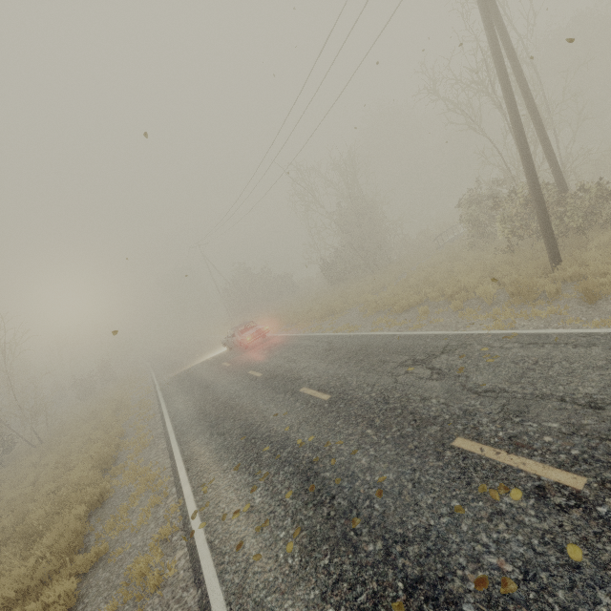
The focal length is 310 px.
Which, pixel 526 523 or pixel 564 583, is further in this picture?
pixel 526 523

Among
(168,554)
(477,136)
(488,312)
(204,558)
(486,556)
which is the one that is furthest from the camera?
(477,136)

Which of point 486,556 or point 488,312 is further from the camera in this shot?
point 488,312

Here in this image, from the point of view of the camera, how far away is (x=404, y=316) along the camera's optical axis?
1187 centimetres

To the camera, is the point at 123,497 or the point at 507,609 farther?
the point at 123,497

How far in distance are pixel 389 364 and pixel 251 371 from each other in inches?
275

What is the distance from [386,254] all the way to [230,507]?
75.3 ft

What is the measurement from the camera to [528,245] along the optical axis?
13.0 metres

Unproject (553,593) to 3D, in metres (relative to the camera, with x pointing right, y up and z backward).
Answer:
(2.04, -2.36, -2.51)

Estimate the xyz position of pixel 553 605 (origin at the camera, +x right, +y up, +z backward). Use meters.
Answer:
(1.98, -2.40, -2.44)

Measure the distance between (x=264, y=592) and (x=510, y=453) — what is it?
3479mm

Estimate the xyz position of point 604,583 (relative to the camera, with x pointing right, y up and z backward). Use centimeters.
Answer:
(238, -221, -243)

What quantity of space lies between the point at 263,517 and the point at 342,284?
2201cm

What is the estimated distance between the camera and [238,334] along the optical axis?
18.4 metres

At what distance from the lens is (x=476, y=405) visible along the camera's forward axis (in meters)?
4.98

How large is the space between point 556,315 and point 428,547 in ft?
20.6

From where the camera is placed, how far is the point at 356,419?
6.14 metres

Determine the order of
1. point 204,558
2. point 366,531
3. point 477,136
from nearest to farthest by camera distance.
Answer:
1. point 366,531
2. point 204,558
3. point 477,136

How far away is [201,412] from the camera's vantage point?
36.4ft

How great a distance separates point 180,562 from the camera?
16.4ft

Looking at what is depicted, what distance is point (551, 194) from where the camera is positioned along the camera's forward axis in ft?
37.9

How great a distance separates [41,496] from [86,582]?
22.5 feet
